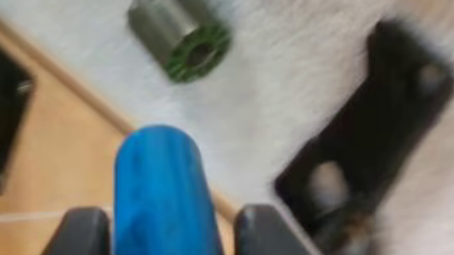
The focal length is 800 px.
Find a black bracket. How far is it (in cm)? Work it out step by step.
Location: (340, 176)
Edge pixels: (312, 238), (433, 52)
Size in pixels = sqrt((433 - 312)**2 + (238 - 52)**2) = 222 px
Physical size ~ 9.3 cm
Distance = focal length * physical size / size in pixels = 800 * 9.3 / 222 = 33.5 cm
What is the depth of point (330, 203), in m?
0.352
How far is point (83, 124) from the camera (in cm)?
49.2
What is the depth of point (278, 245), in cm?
9.6
